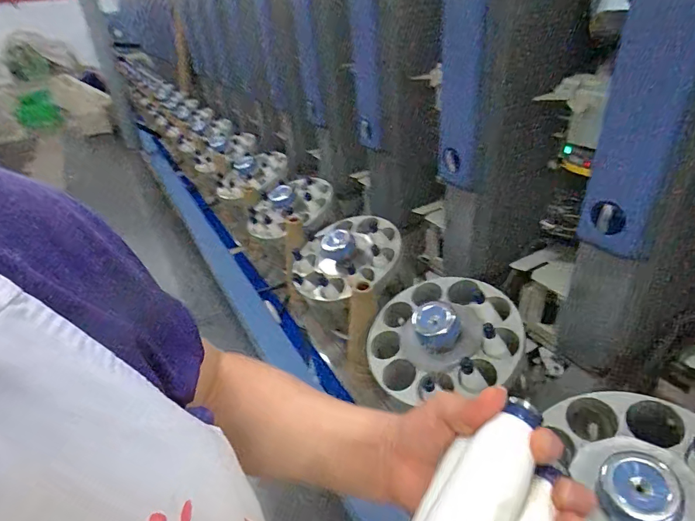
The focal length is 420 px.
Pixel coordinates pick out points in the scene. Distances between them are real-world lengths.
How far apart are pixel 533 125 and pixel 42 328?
30.33 inches

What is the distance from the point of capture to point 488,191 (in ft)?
3.00

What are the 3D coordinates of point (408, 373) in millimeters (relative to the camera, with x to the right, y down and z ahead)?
(100, 187, 690)

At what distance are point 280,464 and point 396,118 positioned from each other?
92.1 centimetres

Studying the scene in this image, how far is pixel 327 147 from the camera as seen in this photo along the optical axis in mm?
1438

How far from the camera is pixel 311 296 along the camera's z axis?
3.005 feet

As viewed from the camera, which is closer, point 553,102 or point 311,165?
point 553,102

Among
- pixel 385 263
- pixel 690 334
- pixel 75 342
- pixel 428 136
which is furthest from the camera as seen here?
pixel 428 136

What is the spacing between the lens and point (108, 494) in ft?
0.54

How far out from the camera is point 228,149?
158.2 centimetres

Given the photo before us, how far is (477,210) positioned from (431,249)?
21.4cm

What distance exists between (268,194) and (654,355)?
3.068 ft

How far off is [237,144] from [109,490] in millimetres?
1526

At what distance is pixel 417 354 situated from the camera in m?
0.71

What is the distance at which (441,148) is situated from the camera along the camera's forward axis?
3.212 feet

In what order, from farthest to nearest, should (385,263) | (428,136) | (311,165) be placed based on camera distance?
1. (311,165)
2. (428,136)
3. (385,263)

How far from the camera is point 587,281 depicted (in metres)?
0.75

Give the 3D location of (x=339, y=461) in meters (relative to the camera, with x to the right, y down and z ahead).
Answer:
(-0.006, 0.154, 0.320)

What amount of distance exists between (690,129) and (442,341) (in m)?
0.44

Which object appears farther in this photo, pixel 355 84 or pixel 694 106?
pixel 355 84

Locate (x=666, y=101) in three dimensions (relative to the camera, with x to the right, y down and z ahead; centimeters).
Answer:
(39.5, -19.6, 51.7)

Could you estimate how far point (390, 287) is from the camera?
3.088 ft

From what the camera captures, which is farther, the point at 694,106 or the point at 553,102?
the point at 553,102
